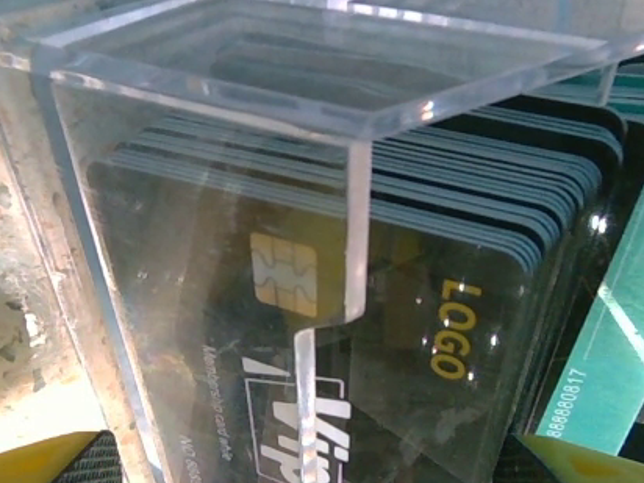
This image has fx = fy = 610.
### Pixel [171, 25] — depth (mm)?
Somewhere near 78 mm.

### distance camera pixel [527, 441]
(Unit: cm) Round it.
I'd estimate 8 cm.

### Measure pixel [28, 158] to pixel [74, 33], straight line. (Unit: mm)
roughly 18 mm

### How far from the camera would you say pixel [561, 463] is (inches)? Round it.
Roughly 3 in.

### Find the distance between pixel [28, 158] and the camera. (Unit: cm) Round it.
It's about 8 cm away.

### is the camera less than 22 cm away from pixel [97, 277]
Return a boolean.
True

